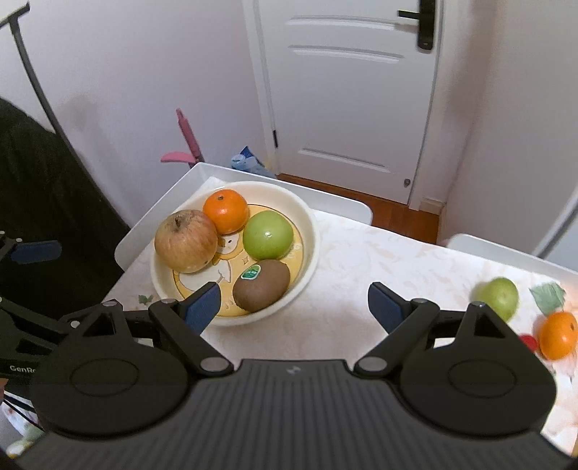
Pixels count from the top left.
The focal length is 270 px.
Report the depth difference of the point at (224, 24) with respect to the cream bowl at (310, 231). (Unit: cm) 54.8 centimeters
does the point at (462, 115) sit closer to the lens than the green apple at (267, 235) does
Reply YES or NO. NO
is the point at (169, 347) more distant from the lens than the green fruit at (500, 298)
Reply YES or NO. NO
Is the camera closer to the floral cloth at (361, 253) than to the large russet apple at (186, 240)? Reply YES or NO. NO
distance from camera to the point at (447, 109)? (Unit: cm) 88.8 centimeters
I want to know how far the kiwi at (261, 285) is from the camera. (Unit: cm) 24.5 centimeters
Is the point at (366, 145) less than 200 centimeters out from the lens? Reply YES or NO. YES
